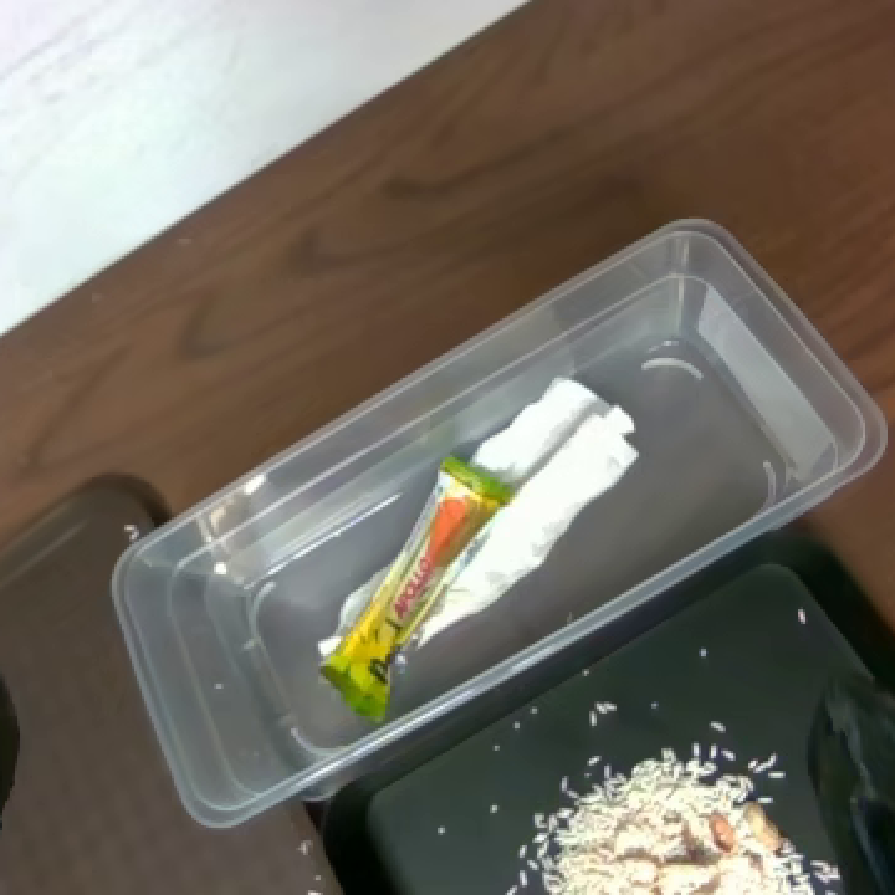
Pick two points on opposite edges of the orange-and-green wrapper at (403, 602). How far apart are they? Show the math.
Real span ≈ 13.5 cm
Edges: (347, 701), (479, 470)
Span in the image = √((479 − 347)² + (701 − 470)²) = 266 px
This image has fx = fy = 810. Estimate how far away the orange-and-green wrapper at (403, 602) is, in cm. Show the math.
Distance = focal length × real span / span in the image = 810 × 13.5 / 266 = 41.1 cm
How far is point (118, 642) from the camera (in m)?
0.477
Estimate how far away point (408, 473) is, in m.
0.449
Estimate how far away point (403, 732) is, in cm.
37.0
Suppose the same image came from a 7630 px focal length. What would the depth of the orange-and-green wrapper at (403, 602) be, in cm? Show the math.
Distance = focal length × real span / span in the image = 7630 × 13.5 / 266 = 387.2 cm
